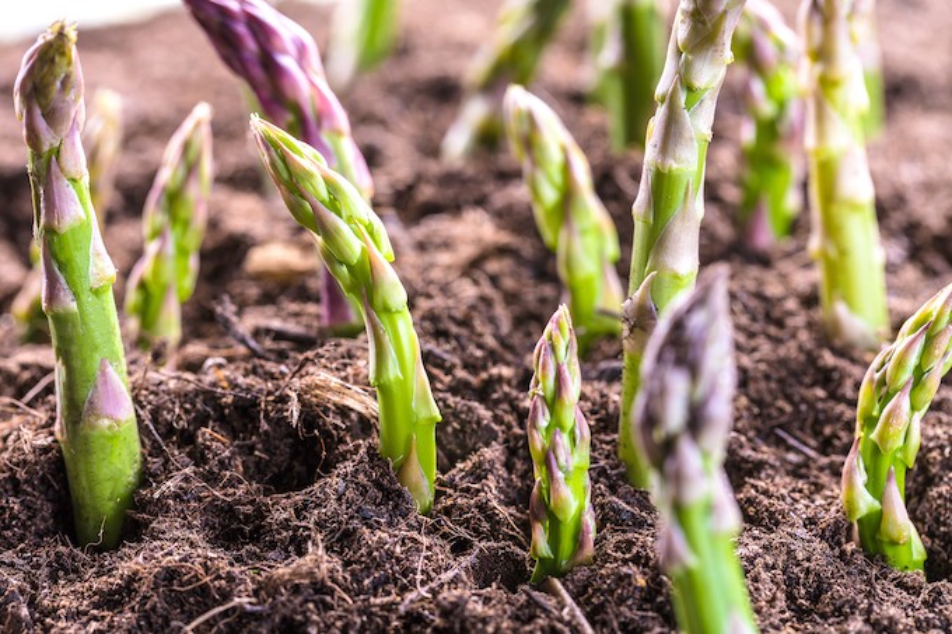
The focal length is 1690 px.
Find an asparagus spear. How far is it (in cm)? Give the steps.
Pixel: (77, 296)
Opposite edges: (44, 35), (107, 547)
Span in pixels = √((107 − 44)² + (547 − 35)²) = 516 px
Physical span ≈ 11.5 cm
Distance from the camera = focal length × physical span ÷ span in pixels = 1690 × 11.5 ÷ 516 = 37.7 cm
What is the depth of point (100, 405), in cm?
38.6
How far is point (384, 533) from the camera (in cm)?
37.9
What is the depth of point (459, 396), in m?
0.438
